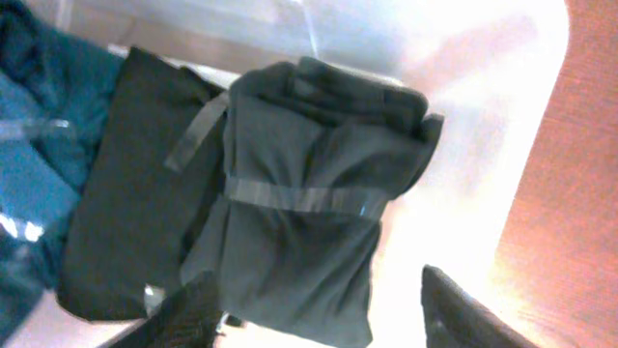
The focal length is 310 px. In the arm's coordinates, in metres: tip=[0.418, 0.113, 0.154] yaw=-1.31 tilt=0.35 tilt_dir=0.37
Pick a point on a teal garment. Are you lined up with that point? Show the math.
Teal garment: pixel (59, 72)
Spot straight below the gripper: (312, 221)
Gap right in the image ≈ -0.155 m
Gap up in the image ≈ 0.087 m
Image right, in the arm's axes = (cos(yaw), sin(yaw)) = (cos(-1.31), sin(-1.31)) = (0.258, -0.966)
Image up, in the arm's axes = (-sin(yaw), cos(yaw)) = (0.966, 0.258)
Move = gap right × image right + gap up × image up = -0.155 × (0.258, -0.966) + 0.087 × (0.966, 0.258) = (0.044, 0.172) m
New position = tip + move = (0.418, 0.113) + (0.044, 0.172) = (0.462, 0.285) m
Distance to move = √(0.044² + 0.172²) = 0.178 m
Lined up (within 0.02 m)? 0.178 ≥ 0.02, so no
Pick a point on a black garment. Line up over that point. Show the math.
Black garment: pixel (140, 216)
Spot straight below the gripper: (312, 221)
Gap right in the image ≈ -0.111 m
Gap up in the image ≈ -0.002 m
Image right, in the arm's axes = (cos(yaw), sin(yaw)) = (cos(-1.31), sin(-1.31)) = (0.258, -0.966)
Image up, in the arm's axes = (-sin(yaw), cos(yaw)) = (0.966, 0.258)
Move = gap right × image right + gap up × image up = -0.111 × (0.258, -0.966) + (-0.002) × (0.966, 0.258) = (-0.031, 0.107) m
New position = tip + move = (0.418, 0.113) + (-0.031, 0.107) = (0.387, 0.220) m
Distance to move = √((-0.031)² + 0.107²) = 0.111 m
Lined up before moving (within 0.02 m)? 0.111 ≥ 0.02, so no
